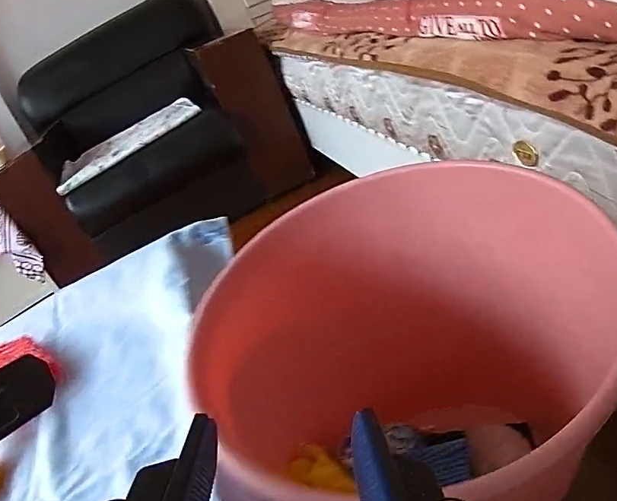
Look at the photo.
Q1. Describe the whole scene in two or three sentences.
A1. A large pink bucket with a few pieces of cloth or clothing at the bottom stands in the foreground, with dark gripper fingers at the lower edge of the view. To the left is a surface covered with a light blue cloth, with a red item and a black object at its edge. Behind are a black armchair with brown wooden sides and a bed with a white patterned mattress and a brown and pink cover.

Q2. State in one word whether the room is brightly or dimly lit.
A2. Brightly

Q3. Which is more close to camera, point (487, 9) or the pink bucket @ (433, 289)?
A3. The pink bucket @ (433, 289), by the look of it.

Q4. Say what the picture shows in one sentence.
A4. The picture shows a gripper near a big pink bucket holding a few fabric items, in a room with a black armchair and a bed.

